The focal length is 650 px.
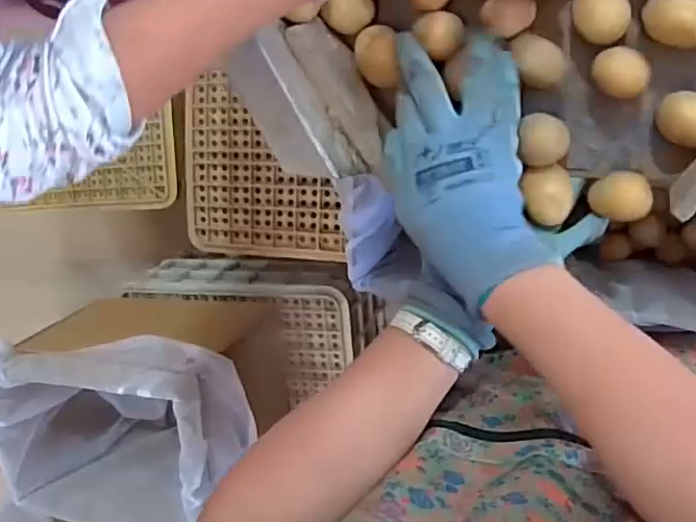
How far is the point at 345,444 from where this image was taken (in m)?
0.419

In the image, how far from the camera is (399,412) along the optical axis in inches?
17.31

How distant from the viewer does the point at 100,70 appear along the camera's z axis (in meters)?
0.320

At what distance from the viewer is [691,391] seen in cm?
33.1

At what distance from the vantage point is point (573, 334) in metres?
0.384

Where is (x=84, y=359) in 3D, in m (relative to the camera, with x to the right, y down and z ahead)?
(-0.413, 0.144, 0.936)

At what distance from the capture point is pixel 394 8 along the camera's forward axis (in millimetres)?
498

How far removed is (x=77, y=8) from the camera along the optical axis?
0.320m

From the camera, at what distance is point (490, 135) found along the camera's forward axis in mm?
433

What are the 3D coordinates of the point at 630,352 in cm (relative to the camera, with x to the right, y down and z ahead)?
(17.0, 5.5, 36.2)

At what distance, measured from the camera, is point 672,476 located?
1.051ft

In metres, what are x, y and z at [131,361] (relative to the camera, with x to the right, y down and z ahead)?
(-0.328, 0.143, 0.919)
